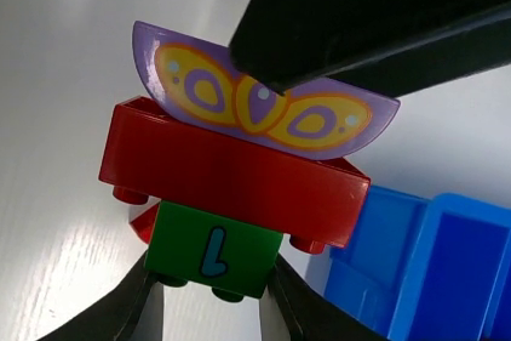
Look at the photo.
(1) I'd like the real length of the small green brick at 222,253, please. No need to be exact. Use a full sentence.
Solution: Lengthwise, the small green brick at 222,253 comes in at around 0.03 m.
(2) Where along the depth axis is the small green brick at 222,253, counting from the camera? No need to be exact. Use a full sentence.
Solution: The distance between the camera and the small green brick at 222,253 comes out to 0.12 m.
(3) Ignore everything else; how wide is the small green brick at 222,253? No need to be exact. Use a full sentence.
Solution: To fit around the small green brick at 222,253, the fingers should spread 0.02 m.
